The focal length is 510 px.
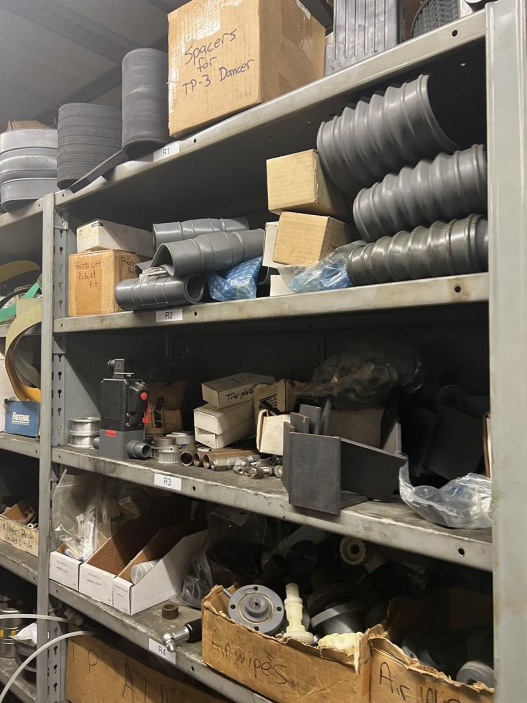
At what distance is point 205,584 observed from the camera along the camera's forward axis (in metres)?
1.30

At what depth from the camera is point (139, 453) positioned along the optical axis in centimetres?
132

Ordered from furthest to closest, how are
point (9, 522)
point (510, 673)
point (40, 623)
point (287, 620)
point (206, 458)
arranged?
point (9, 522) > point (40, 623) > point (206, 458) > point (287, 620) > point (510, 673)

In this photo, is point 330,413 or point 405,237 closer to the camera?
point 405,237

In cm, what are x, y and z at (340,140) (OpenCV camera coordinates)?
(14, -38, 92)

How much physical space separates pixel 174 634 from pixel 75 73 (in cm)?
185

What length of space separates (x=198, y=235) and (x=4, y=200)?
83 cm

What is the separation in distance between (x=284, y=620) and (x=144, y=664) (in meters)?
0.50

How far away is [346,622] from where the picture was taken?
0.98 metres

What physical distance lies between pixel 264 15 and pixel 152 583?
4.33ft

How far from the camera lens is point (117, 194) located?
1.46 m

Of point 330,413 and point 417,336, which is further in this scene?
point 417,336

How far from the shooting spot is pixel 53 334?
1.53 metres

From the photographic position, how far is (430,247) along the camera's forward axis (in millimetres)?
786

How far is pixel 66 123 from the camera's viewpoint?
55.2 inches

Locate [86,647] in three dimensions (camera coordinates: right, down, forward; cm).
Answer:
(-50, 84, 145)

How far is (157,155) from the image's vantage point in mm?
1223

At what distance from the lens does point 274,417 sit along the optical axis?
1157 mm

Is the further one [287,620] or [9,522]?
[9,522]

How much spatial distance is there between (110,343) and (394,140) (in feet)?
3.88

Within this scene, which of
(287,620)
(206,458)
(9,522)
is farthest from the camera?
(9,522)

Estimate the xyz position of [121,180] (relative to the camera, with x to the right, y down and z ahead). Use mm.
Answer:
(-361, -436, 1305)

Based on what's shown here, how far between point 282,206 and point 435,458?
582 millimetres
